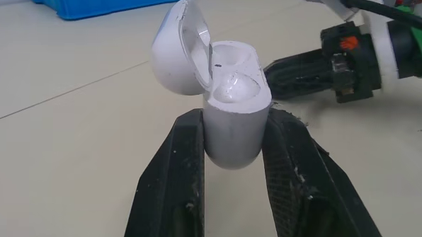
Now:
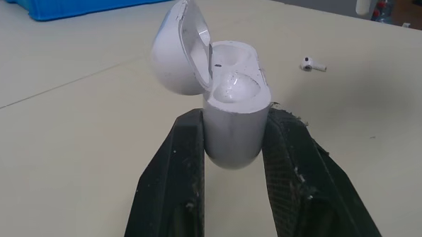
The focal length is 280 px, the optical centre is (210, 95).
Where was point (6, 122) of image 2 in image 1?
[48, 115]
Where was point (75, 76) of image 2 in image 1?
[107, 73]
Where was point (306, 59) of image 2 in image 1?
hidden
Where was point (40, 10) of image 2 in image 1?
[68, 9]
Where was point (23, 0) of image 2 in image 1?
[51, 0]
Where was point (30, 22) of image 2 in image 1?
[57, 22]
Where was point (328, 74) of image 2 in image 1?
hidden
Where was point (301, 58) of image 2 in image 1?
hidden
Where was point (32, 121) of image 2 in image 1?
[72, 115]
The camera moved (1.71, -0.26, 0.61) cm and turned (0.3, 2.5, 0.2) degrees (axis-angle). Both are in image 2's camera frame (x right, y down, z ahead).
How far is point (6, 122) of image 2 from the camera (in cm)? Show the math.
Match in image 1: (48, 115)
Lens distortion: small
Without the rotation = (48, 115) rotated by (-0.3, -2.5, -0.2) degrees = (31, 118)
Shift in x = 31 - 6 = 25 px
Pixels from centre = 31 - 210 = -179 px
Depth = (focal length * move right - pixels from centre * move ahead) / shift = (280 * 1.71 - (-179) * 0.61) / 25 = (478.8 - (-109.19)) / 25 = 587.99 / 25 = 23.5 cm
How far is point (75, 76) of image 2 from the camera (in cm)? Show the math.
Match in image 1: (107, 73)
Lens distortion: small
Without the rotation = (107, 73) rotated by (-0.3, -2.5, -0.2) degrees = (93, 74)
Shift in x = 93 - 75 = 18 px
Pixels from centre = 93 - 210 = -117 px
Depth = (focal length * move right - pixels from centre * move ahead) / shift = (280 * 1.71 - (-117) * 0.61) / 18 = (478.8 - (-71.37)) / 18 = 550.17 / 18 = 30.6 cm
